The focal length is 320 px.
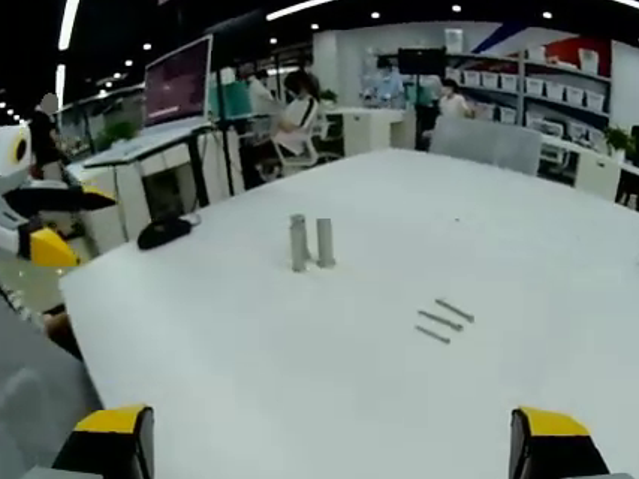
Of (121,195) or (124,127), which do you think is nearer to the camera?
(121,195)

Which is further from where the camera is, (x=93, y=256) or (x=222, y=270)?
(x=93, y=256)

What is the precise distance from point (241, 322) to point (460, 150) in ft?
3.523

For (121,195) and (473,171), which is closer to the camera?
(473,171)

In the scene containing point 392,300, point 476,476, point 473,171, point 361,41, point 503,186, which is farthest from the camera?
point 361,41

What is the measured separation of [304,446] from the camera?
0.193m

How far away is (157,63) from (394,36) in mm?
5701

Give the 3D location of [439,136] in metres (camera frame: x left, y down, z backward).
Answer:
(-0.465, -0.411, -1.144)

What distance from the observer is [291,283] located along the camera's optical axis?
1.282 feet

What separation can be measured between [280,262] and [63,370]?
315 mm

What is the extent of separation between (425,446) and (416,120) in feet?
14.007

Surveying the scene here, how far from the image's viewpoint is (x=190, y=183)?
2187 mm

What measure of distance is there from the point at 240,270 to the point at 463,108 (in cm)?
436.0

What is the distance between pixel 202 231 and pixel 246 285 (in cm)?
22.1

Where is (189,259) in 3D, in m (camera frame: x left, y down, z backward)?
(0.202, 0.028, -0.465)

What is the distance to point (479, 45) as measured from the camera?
4.271 meters

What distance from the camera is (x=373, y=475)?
0.551ft

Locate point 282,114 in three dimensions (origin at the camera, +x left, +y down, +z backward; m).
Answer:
(0.288, -0.976, -2.329)

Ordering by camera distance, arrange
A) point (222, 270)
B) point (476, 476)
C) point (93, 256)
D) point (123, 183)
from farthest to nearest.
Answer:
point (93, 256)
point (123, 183)
point (222, 270)
point (476, 476)

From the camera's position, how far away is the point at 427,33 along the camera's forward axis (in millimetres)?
4644

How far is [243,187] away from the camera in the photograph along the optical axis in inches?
94.61

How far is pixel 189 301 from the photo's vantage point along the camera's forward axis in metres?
0.365

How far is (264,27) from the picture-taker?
1657 millimetres
